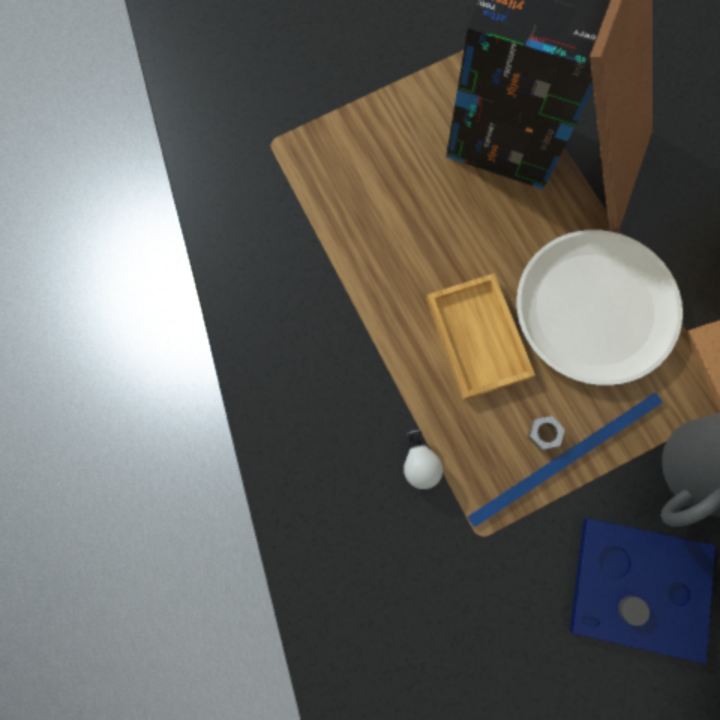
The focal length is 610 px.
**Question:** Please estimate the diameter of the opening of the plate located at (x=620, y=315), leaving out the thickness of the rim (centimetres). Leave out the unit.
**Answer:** 13.6

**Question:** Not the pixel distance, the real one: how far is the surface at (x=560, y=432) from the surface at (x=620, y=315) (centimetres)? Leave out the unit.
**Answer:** 12.4

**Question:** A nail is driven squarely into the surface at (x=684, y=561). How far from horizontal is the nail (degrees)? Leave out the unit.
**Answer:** 90

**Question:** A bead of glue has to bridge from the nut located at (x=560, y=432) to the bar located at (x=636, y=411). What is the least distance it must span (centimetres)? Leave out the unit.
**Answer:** 0.7

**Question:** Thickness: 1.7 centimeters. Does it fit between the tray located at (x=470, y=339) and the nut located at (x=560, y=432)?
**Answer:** Yes

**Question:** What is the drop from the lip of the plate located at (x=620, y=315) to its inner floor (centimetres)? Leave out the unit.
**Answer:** 1.1

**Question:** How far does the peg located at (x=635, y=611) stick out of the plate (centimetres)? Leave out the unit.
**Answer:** 0.8

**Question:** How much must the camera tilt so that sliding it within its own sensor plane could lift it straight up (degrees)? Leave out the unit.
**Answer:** 76

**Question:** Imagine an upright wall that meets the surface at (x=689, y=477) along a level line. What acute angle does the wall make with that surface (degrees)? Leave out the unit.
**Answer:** 0

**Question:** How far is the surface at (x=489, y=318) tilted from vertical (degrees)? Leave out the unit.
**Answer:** 90

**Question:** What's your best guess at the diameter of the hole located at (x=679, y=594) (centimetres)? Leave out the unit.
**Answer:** 1.7

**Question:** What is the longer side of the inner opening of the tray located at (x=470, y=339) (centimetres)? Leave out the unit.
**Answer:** 8.9

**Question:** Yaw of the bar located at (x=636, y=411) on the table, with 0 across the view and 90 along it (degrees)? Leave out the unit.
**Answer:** 32

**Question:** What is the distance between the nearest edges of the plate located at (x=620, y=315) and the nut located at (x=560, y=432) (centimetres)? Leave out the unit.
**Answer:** 3.8

